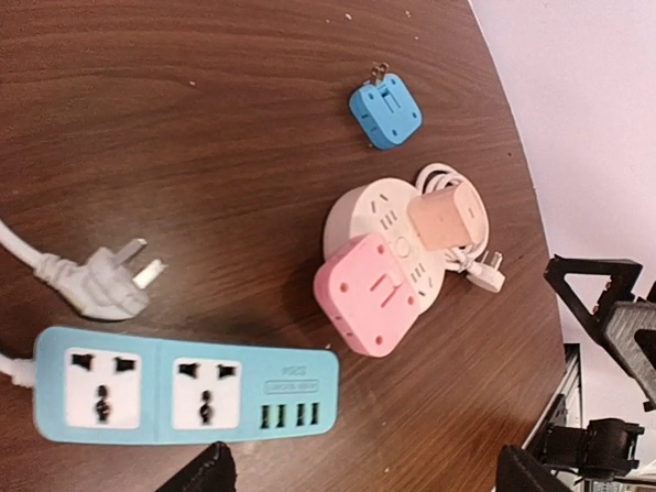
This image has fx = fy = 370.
Input: Should a person facing the camera turn right to look at the blue power strip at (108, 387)?
[1] yes [2] no
Output: 1
Input: In a top-to-bottom list of what's in the photo, would the blue plug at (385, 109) be placed after the blue power strip?
[1] yes [2] no
Output: 2
Input: To widen the gap between the blue plug and the blue power strip by moving only the blue plug, should it be shoved right or left in the image?
[1] left [2] right
Output: 2
Input: Discarding the one that sits lower in the picture, which of the blue plug or the blue power strip is kept?
[1] the blue power strip [2] the blue plug
Output: 2
Input: Would the lens need a shorter focus distance for the blue plug than for the blue power strip?
[1] no [2] yes
Output: 1
